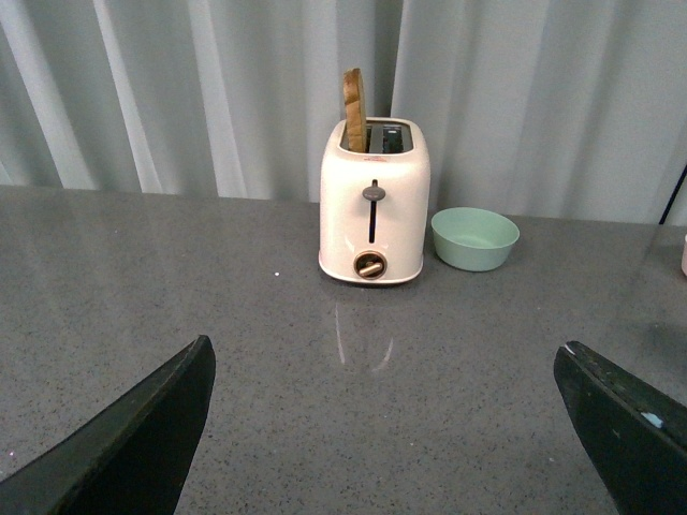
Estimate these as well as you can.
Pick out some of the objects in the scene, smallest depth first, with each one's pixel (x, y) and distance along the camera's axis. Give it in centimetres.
cream toaster: [374, 203], 46.3 cm
bread slice: [353, 89], 50.0 cm
green bowl: [466, 238], 65.5 cm

